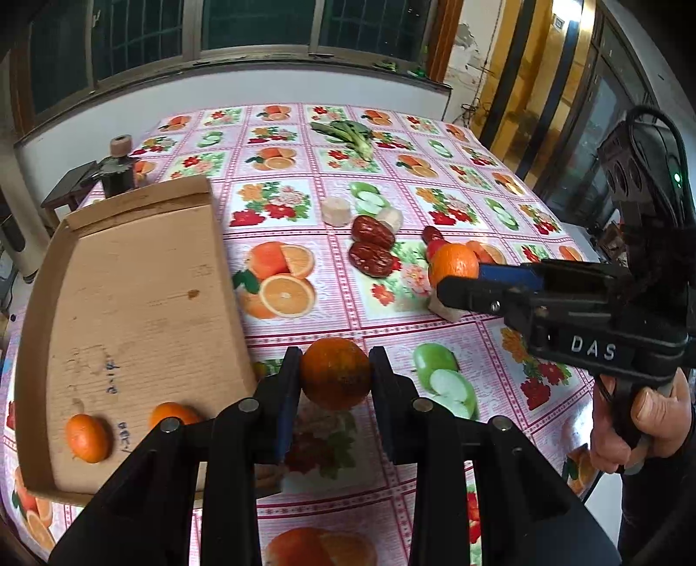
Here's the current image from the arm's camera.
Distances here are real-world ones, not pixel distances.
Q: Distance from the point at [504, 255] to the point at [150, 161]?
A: Approx. 23.0 inches
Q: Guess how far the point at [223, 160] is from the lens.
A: Approx. 14.3 inches
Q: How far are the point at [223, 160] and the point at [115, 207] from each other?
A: Approx. 7.6 inches
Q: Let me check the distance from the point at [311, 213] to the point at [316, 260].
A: Approx. 3.0 inches
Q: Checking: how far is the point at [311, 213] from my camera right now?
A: Approx. 11.7 inches
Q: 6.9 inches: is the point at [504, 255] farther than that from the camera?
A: Yep
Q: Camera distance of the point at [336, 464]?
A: Approx. 5.6 inches
